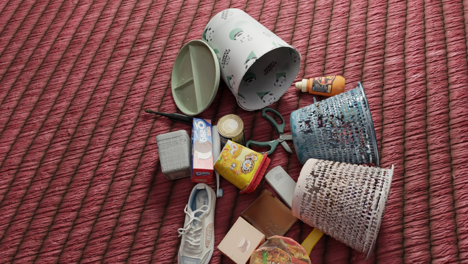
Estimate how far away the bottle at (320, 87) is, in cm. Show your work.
Opposite edges: (295, 87), (345, 82)
Real size across the line of sight ≈ 15.5 cm
Apparent size = √((345 - 295)² + (87 - 82)²) = 50 px
Focal length ≈ 340 px
Distance from the camera = focal length · real size / apparent size = 340 · 15.5 / 50 = 105.4 cm
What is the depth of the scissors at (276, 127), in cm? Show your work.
Opposite edges: (268, 107), (268, 154)
Real size across the line of sight ≈ 14.1 cm
Apparent size = 154 - 107 = 47 px
Distance from the camera = focal length · real size / apparent size = 340 · 14.1 / 47 = 102.0 cm
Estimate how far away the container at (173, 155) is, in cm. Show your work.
Opposite edges: (173, 131), (173, 179)
Real size across the line of sight ≈ 13.8 cm
Apparent size = 179 - 131 = 48 px
Distance from the camera = focal length · real size / apparent size = 340 · 13.8 / 48 = 97.8 cm
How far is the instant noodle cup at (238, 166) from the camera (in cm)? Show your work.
Opposite edges: (219, 154), (262, 178)
Real size across the line of sight ≈ 13.0 cm
Apparent size = √((262 - 219)² + (178 - 154)²) = 49 px
Distance from the camera = focal length · real size / apparent size = 340 · 13.0 / 49 = 90.2 cm
